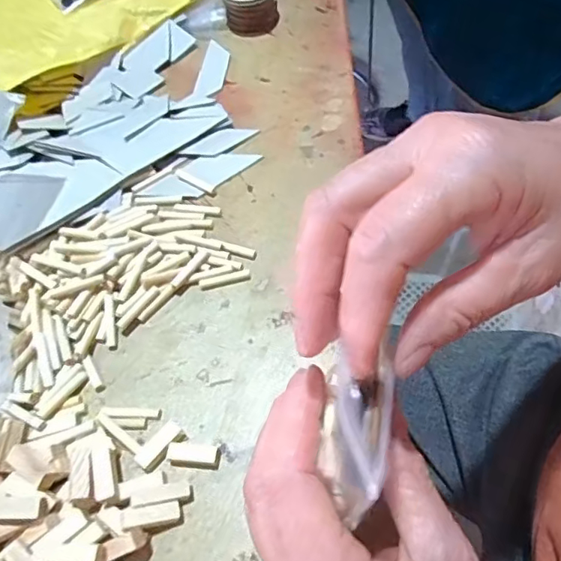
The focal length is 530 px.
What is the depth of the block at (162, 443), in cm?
26.8
